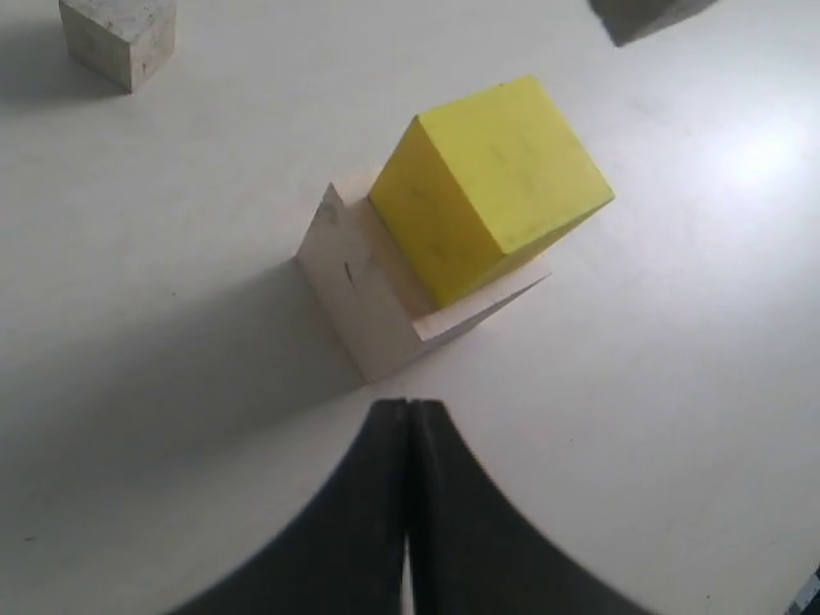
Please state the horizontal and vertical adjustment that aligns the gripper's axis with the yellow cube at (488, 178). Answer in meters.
0.027 m right, 0.026 m up
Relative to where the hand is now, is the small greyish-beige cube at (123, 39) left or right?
left
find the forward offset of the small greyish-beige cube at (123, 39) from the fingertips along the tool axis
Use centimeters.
23.0 cm
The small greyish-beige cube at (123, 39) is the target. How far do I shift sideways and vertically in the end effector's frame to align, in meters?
0.140 m left, 0.072 m up
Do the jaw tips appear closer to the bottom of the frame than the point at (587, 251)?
yes
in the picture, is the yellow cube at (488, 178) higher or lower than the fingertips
higher
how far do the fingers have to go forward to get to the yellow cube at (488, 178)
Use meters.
0.122 m
